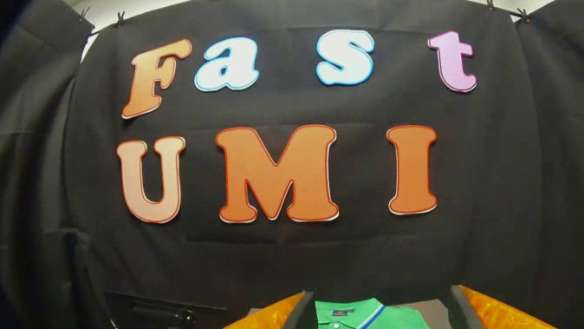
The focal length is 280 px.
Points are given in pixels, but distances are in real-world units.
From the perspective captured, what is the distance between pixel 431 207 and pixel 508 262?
17.23 inches

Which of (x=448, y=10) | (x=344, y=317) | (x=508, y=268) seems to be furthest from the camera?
(x=448, y=10)

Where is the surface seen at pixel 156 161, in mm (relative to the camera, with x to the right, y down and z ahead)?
(-508, -22, 964)

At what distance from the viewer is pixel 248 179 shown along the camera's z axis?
0.908 m

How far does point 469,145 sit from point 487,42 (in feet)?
1.981

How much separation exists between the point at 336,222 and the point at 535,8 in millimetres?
1584

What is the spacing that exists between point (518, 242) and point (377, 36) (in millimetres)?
1090

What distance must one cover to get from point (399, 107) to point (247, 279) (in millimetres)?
840

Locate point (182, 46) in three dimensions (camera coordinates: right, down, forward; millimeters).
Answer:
(-505, -555, 1049)

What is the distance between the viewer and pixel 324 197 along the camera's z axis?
2.888ft

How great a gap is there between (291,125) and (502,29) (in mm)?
1128

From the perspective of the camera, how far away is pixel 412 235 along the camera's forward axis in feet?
2.766

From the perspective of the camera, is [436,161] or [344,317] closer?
[344,317]

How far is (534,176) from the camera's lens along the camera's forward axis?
2.682 feet

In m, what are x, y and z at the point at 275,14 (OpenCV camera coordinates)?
(-0.118, -0.697, 1.026)

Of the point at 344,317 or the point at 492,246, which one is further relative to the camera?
the point at 492,246

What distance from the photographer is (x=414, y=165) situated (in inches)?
34.32

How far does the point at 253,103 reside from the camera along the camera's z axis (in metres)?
0.955

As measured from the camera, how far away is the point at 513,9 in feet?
3.328

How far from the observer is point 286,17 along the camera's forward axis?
40.09 inches

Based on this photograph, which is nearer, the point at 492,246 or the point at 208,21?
the point at 492,246

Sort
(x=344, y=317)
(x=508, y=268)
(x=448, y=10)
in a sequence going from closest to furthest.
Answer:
(x=344, y=317), (x=508, y=268), (x=448, y=10)

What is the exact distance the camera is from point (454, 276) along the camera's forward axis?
0.811m
